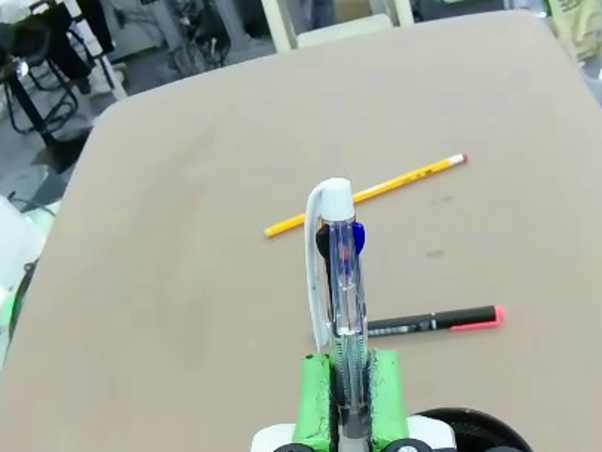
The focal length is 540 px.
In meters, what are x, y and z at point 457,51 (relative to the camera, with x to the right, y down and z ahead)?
(0.175, -0.202, 0.576)

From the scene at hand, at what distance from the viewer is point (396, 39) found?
62.6cm

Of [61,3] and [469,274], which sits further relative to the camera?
[61,3]

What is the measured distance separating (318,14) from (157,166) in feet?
7.183

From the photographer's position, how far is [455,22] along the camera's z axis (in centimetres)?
62.3

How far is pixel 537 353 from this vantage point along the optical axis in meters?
0.320

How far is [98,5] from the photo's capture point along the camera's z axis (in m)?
2.608

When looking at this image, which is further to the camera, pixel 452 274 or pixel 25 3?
pixel 25 3

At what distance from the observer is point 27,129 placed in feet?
8.921

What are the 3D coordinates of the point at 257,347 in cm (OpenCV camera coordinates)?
(-3.3, 8.9, 38.8)

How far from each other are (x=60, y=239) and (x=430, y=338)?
41.2 centimetres

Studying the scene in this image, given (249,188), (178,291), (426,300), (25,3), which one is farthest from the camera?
(25,3)

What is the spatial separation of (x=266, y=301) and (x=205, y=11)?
2.290m

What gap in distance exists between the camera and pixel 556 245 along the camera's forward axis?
370mm

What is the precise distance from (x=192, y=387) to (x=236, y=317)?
0.065m

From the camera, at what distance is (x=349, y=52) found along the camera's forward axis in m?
0.634

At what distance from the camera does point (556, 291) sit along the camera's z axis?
34.5 cm
